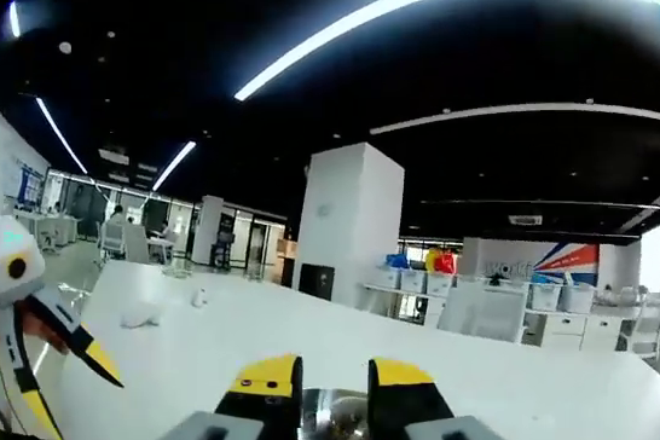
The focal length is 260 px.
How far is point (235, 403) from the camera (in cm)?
6.5
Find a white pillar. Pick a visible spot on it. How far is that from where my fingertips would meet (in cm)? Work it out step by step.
Where the fingertips would meet: at (356, 339), depth ≈ 12.8 cm
White pillar: at (353, 197), depth ≈ 318.4 cm
Forward = object depth − fingertip depth = 318.4 − 12.8 = 305.6 cm
Right of the fingertips ≈ 22.5 cm
Down from the fingertips ≈ -53.3 cm
Straight-line distance = √(forward² + right² + down²) = √(305.6² + 22.5² + (-53.3)²) = 311.0 cm
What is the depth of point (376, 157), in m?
3.405
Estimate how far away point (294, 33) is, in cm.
170.4
